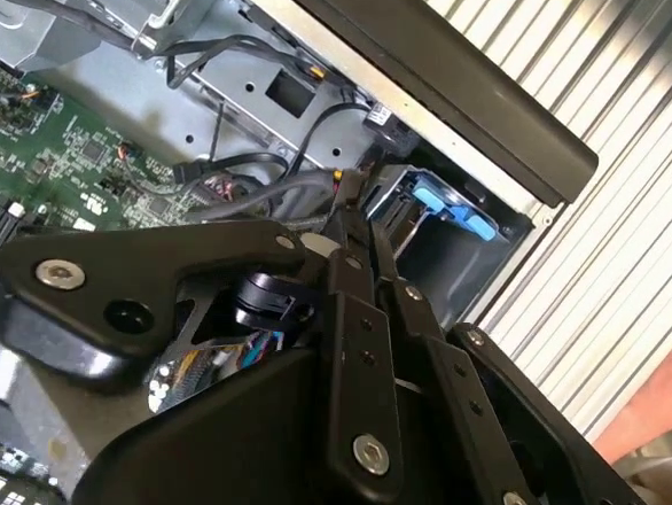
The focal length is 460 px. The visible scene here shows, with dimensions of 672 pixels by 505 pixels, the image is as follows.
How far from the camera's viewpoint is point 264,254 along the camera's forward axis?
0.348 ft

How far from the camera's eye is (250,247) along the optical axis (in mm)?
104

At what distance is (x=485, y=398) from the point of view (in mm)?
87

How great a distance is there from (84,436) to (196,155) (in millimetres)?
312

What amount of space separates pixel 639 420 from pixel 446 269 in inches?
17.54

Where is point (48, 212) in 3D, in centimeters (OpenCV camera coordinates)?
(-20.8, -2.9, 32.8)

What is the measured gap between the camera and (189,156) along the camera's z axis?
1.138 feet

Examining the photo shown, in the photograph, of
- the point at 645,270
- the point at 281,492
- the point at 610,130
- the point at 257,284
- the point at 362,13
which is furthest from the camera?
the point at 645,270

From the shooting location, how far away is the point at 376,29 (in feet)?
0.63

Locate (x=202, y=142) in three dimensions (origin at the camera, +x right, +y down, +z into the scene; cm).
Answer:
(-10.2, -8.3, 34.6)

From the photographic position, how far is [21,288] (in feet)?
0.21

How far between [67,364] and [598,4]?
0.45m

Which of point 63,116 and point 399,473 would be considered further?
point 63,116

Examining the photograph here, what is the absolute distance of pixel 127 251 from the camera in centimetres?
8.0

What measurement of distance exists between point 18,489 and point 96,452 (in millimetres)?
408

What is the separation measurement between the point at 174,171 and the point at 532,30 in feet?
0.99

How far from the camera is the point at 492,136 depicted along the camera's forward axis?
205 mm

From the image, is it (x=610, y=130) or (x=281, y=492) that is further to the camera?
(x=610, y=130)

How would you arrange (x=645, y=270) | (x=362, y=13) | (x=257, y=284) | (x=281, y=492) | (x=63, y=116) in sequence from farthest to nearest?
(x=645, y=270), (x=63, y=116), (x=362, y=13), (x=257, y=284), (x=281, y=492)

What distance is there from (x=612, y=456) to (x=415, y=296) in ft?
1.92

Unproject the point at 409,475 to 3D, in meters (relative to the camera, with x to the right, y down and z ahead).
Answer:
(0.012, 0.035, 0.071)

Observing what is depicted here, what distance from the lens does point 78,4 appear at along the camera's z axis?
24.5 cm
